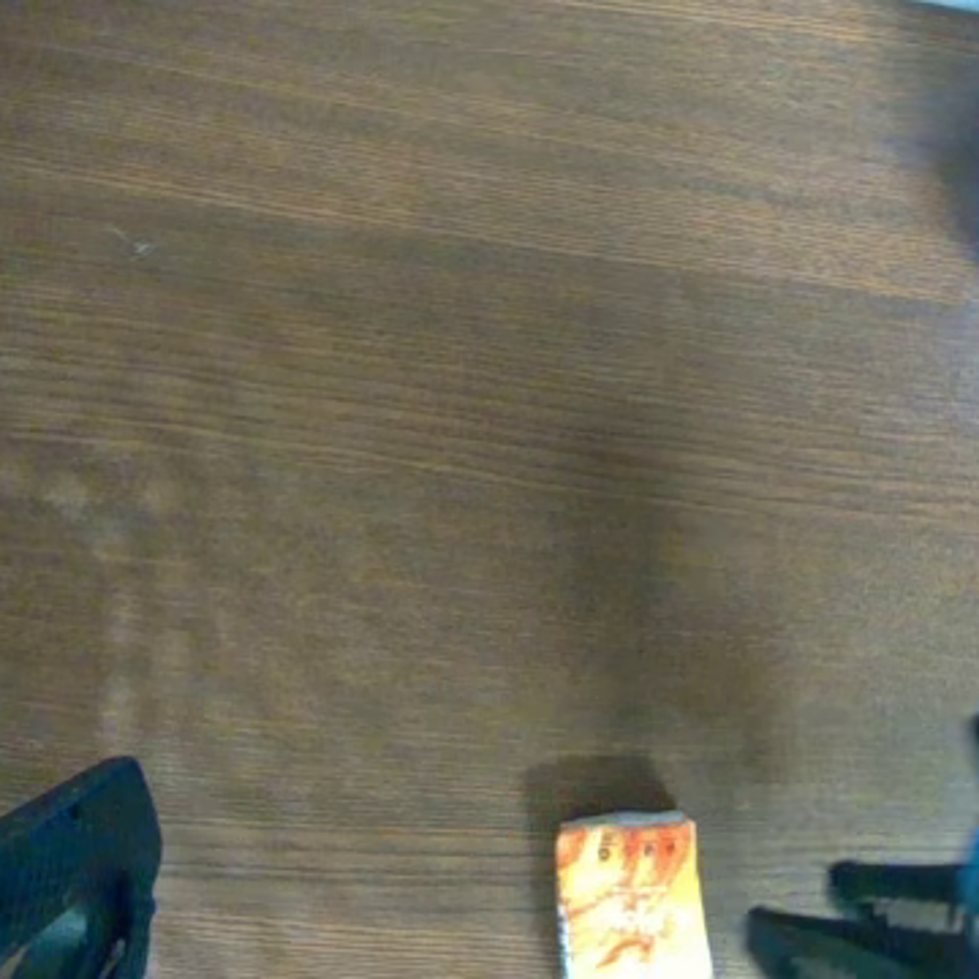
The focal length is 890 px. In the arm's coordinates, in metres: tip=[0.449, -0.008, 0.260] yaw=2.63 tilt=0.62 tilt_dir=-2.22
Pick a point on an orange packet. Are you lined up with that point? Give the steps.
Orange packet: pixel (634, 936)
Going straight down, the gripper lands at: (530, 679)
Offset right in the picture ≈ 0.039 m
Offset up in the picture ≈ -0.093 m
Picture right, in the arm's axes = (cos(yaw), sin(yaw)) = (cos(2.63), sin(2.63)) = (-0.872, 0.490)
Picture up, in the arm's axes = (-sin(yaw), cos(yaw)) = (-0.490, -0.872)
Move = offset right · picture right + offset up · picture up = 0.039 · (-0.872, 0.490) + (-0.093) · (-0.490, -0.872) = (0.012, 0.100) m
Target = tip + move = (0.449, -0.008) + (0.012, 0.100) = (0.461, 0.092) m
Length of the move = √(0.012² + 0.100²) = 0.101 m
Lined up (within 0.02 m)? 0.101 ≥ 0.02, so no
